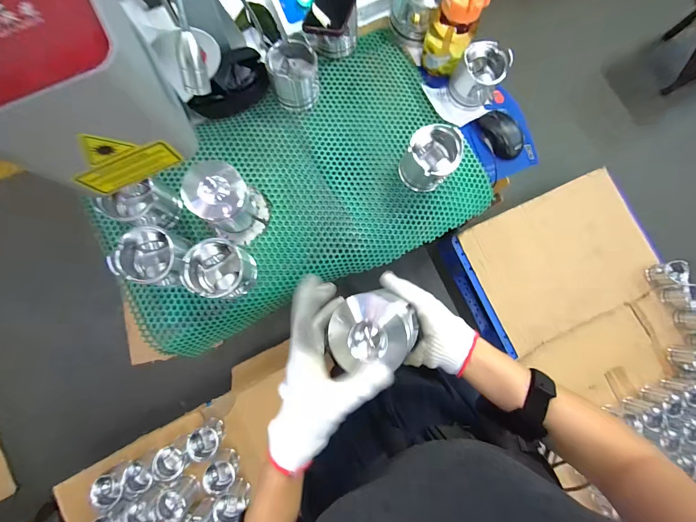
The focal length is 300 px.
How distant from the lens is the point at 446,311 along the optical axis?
1.227 feet

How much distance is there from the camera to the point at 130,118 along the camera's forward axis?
214 millimetres

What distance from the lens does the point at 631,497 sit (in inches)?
10.27

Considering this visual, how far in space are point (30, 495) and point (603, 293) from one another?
2.529m

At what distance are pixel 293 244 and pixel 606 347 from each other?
1.514 meters

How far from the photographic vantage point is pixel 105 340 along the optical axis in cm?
136.8

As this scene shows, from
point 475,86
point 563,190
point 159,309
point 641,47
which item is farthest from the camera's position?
point 641,47

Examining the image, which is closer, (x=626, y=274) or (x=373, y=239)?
(x=373, y=239)

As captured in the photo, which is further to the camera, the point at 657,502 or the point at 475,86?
the point at 475,86

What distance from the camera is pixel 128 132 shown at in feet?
0.726

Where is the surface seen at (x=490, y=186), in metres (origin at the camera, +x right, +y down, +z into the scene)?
(0.301, -0.156, 0.625)

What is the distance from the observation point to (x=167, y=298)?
0.522 meters

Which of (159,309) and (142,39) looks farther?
(159,309)

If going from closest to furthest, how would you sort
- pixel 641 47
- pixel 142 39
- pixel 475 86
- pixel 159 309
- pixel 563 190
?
1. pixel 142 39
2. pixel 159 309
3. pixel 475 86
4. pixel 563 190
5. pixel 641 47

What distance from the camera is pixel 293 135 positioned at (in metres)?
0.587

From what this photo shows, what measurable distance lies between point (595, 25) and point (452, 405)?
192.6 cm

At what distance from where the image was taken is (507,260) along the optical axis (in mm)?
1372

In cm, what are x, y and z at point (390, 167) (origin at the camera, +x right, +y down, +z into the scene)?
(8.4, -18.7, 59.1)

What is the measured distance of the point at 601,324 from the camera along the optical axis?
131.7 centimetres

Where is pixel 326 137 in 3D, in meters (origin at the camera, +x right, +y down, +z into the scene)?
(-0.043, -0.248, 0.595)

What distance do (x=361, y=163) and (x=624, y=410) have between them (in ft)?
4.792

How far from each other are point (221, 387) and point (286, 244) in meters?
1.258

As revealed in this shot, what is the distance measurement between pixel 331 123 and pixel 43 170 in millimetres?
486
